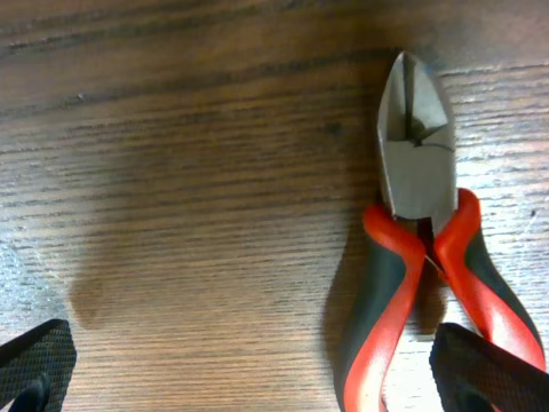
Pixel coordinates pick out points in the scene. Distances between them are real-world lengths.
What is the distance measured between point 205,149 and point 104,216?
0.096 ft

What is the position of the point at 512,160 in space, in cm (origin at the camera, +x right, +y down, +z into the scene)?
(4.9, -0.9, 7.9)

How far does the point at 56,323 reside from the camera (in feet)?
0.28

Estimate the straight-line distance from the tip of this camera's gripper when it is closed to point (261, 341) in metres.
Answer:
0.01

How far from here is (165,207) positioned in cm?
8.2

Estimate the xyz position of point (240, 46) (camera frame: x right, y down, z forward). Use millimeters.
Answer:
(-6, -29, 66)

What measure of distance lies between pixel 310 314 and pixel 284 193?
3.7cm

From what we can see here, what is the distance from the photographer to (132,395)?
11.4cm

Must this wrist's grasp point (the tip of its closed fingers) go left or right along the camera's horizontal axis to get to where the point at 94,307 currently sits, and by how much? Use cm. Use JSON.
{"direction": "left", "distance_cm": 4.2}

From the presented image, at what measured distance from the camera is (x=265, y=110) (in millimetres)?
72

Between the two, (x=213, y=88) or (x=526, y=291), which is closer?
(x=213, y=88)

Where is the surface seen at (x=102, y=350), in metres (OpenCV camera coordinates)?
(-0.050, 0.042, 0.104)

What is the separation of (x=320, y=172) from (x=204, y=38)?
3.5cm

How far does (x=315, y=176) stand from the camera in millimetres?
79

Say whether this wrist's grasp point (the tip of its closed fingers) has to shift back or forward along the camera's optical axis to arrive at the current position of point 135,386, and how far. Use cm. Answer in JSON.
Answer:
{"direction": "forward", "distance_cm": 1.8}

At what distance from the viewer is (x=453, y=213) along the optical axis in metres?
0.08

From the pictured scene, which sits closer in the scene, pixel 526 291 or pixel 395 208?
pixel 395 208

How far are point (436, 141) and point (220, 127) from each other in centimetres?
4.1

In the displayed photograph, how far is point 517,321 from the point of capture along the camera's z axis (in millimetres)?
83

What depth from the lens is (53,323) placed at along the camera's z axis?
0.281ft

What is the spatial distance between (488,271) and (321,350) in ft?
0.16

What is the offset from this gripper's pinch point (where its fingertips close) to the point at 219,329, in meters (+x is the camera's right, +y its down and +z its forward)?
(-0.009, -0.001, 0.006)

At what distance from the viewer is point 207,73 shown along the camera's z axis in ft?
0.22

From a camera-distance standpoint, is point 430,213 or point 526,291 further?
point 526,291

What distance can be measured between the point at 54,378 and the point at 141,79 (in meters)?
0.07
